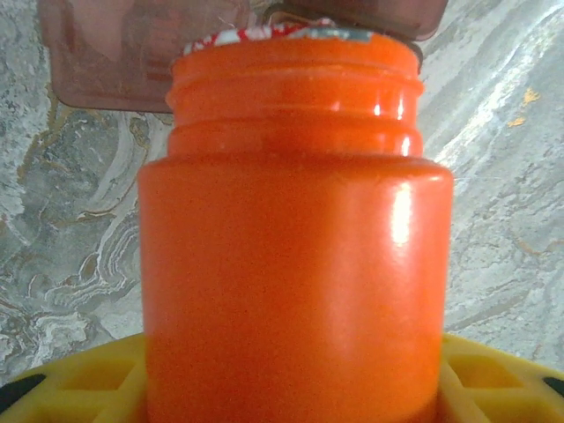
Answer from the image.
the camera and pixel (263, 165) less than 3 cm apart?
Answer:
no
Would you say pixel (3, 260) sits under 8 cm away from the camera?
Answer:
no
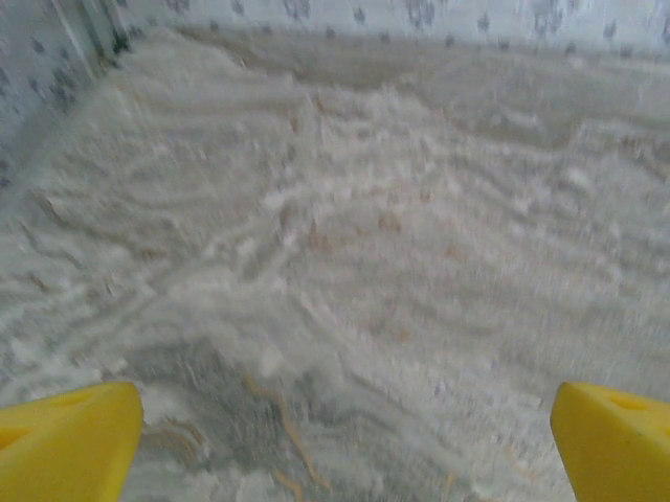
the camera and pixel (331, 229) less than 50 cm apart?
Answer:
yes
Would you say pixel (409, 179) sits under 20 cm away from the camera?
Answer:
no
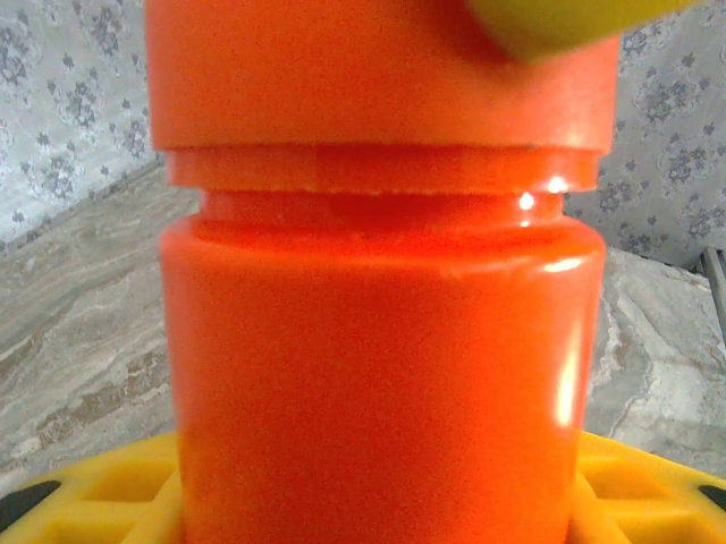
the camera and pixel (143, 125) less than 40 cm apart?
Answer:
no
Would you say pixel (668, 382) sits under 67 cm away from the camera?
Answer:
yes
